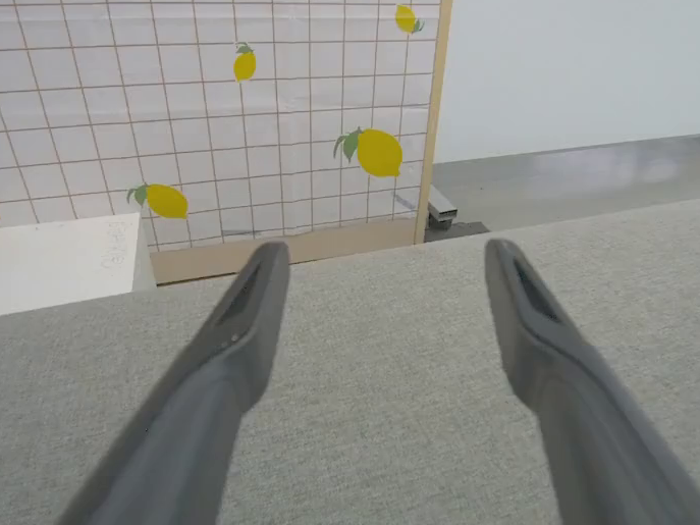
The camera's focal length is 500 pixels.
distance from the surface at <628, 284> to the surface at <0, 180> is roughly 75 cm
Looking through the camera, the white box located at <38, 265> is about 65 cm away.
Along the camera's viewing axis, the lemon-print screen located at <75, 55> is 60 cm out.
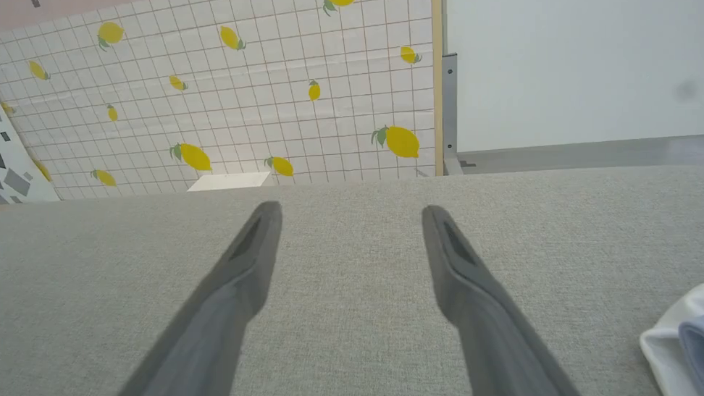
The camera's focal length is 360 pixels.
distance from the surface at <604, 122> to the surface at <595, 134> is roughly 4 cm
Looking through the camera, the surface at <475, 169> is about 113 cm away.
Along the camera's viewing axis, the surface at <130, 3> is 81 cm out.
